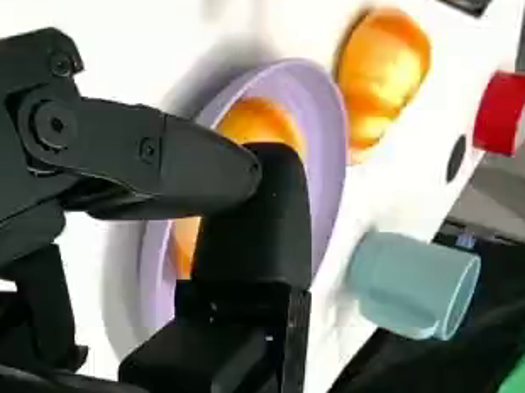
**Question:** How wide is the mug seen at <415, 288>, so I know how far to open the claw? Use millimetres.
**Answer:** 112 mm

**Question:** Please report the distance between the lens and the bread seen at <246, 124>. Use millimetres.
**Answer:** 319 mm

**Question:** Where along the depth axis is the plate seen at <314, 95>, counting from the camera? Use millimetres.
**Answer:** 384 mm

